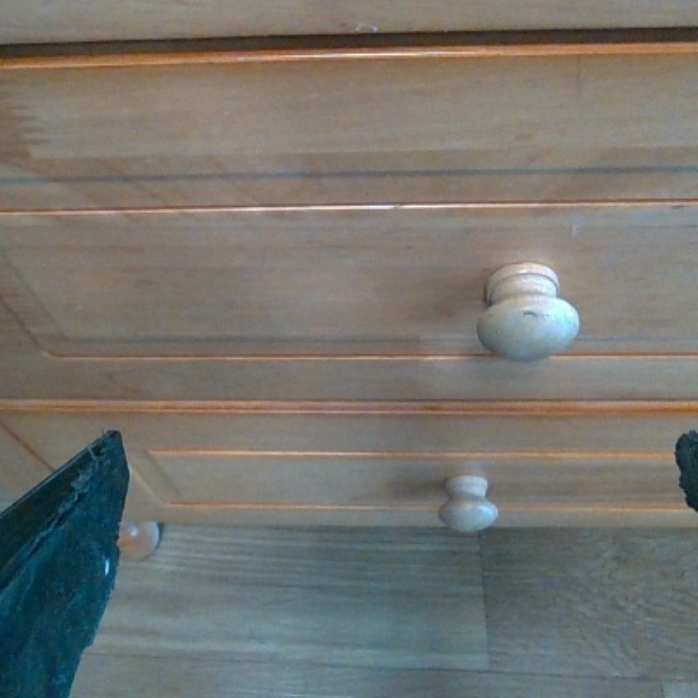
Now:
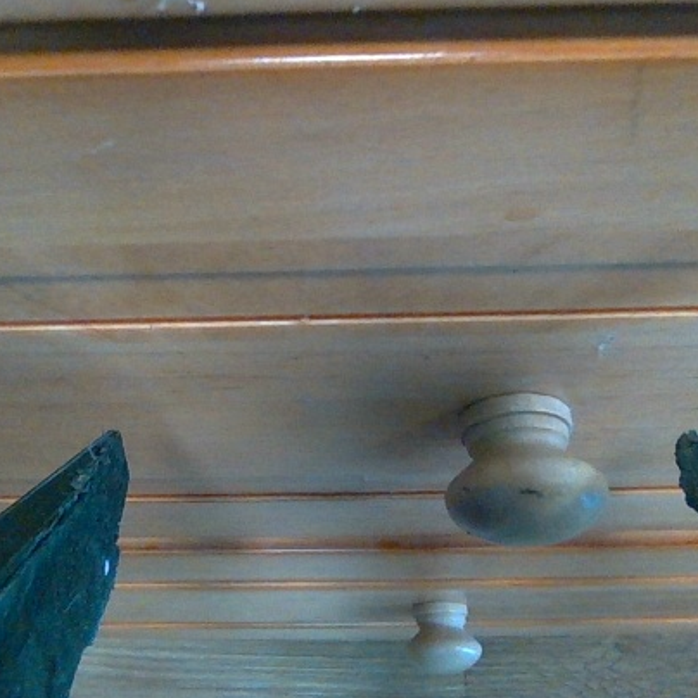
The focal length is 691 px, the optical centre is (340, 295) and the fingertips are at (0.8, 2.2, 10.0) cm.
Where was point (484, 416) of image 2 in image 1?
[502, 276]
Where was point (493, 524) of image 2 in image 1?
[505, 340]
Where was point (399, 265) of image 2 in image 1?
[457, 168]
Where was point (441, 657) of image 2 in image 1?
[466, 513]
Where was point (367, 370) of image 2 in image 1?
[429, 243]
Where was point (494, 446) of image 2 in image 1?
[507, 292]
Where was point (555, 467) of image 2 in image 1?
[545, 300]
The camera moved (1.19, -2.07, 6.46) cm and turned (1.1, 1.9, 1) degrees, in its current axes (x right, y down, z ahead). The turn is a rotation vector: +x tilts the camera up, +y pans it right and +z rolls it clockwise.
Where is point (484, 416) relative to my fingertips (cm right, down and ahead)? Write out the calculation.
Same point in image 1: (502, 276)
Lens distortion: small
With the camera's turn undone = (502, 276) rotated by (-1.1, -1.9, -1) degrees = (478, 287)
Shift in y = 287 - 416 = -129 px
Pixels from centre = 287 - 295 = -8 px
Depth = (focal length * move down - pixels from centre * move ahead) / shift = (691 * (-2.07) - (-8) * 6.46) / (-129) = (-1430.37 - (-51.68)) / (-129) = -1378.69 / (-129) = 10.7 cm
Right of the camera = (x - centre x) * depth / focal length = (484 - 340) * 10.7 / 691 = 2.2 cm
Down from the camera = (y - centre y) * depth / focal length = (416 - 295) * 10.7 / 691 = 1.9 cm
Offset = (right, down, depth) - fingertips = (2.2, 1.9, 10.7) - (0.8, 2.2, 10.0) = (1.4, -0.3, 0.7) cm
Between the fingers? maybe
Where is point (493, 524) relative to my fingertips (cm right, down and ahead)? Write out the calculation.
Same point in image 1: (505, 340)
Lens distortion: small
With the camera's turn undone = (505, 340) rotated by (-1.1, -1.9, -1) degrees = (482, 350)
Shift in y = 350 - 524 = -174 px
Pixels from centre = 350 - 295 = 55 px
Depth = (focal length * move down - pixels from centre * move ahead) / shift = (691 * (-2.07) - 55 * 6.46) / (-174) = (-1430.37 - 355.3) / (-174) = -1785.67 / (-174) = 10.3 cm
Right of the camera = (x - centre x) * depth / focal length = (493 - 340) * 10.3 / 691 = 2.3 cm
Down from the camera = (y - centre y) * depth / focal length = (524 - 295) * 10.3 / 691 = 3.4 cm
Offset = (right, down, depth) - fingertips = (2.3, 3.4, 10.3) - (0.8, 2.2, 10.0) = (1.5, 1.2, 0.3) cm
Between the fingers? maybe
